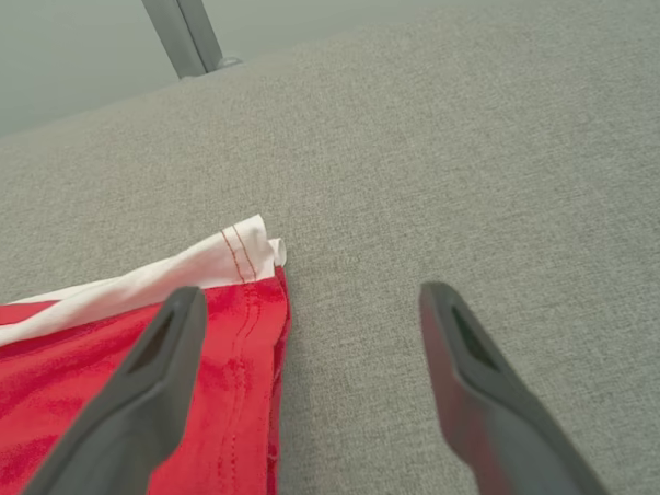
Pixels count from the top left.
Determine whether pixel (x=352, y=52) or pixel (x=178, y=372) is closer to the camera. Pixel (x=178, y=372) is in front.
Could you estimate how far pixel (x=125, y=262) is from the camera in mm? It's 264 mm away.
Is pixel (x=82, y=253) further away from the camera than pixel (x=352, y=488)? Answer yes or no. yes
does pixel (x=344, y=10) sit closer to the lens than pixel (x=301, y=104) does
Answer yes or no. no
how far apart pixel (x=344, y=10) and pixel (x=301, y=104)
(in mm) Approximately 416 mm.
How far apart are pixel (x=178, y=372) and pixel (x=125, y=262) in real space, point to point in mm? The distance is about 196 mm.
How far does pixel (x=352, y=488) sit from pixel (x=352, y=52) in mm? 300 mm
